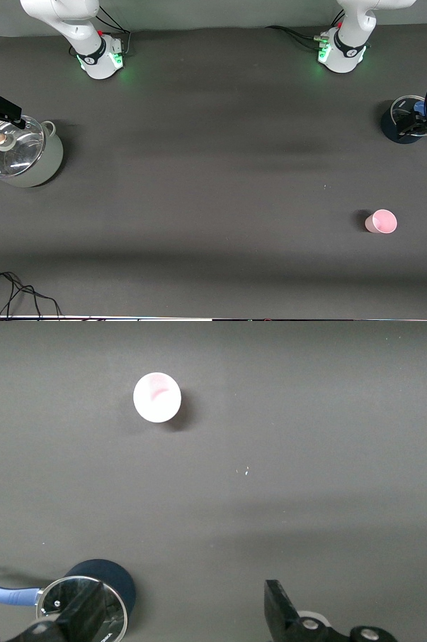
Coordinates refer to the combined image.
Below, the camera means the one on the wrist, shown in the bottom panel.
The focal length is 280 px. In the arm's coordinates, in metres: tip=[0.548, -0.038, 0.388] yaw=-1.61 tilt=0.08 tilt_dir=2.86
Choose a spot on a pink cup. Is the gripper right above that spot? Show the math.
Pink cup: at (157, 397)
Where the gripper would land: (201, 492)
Error right in the picture: about -0.066 m
Error up in the picture: about 0.172 m
Picture right, in the arm's axes = (cos(yaw), sin(yaw)) = (cos(-1.61), sin(-1.61)) = (-0.039, -0.999)
Picture up, in the arm's axes = (-sin(yaw), cos(yaw)) = (0.999, -0.039)
Move = error right * picture right + error up * picture up = -0.066 * (-0.039, -0.999) + 0.172 * (0.999, -0.039) = (0.174, 0.059) m
Target = tip + move = (0.548, -0.038) + (0.174, 0.059) = (0.722, 0.021) m
Length of the move = sqrt(0.174^2 + 0.059^2) = 0.184 m
Lined up (within 0.02 m)? 0.184 >= 0.02, so no
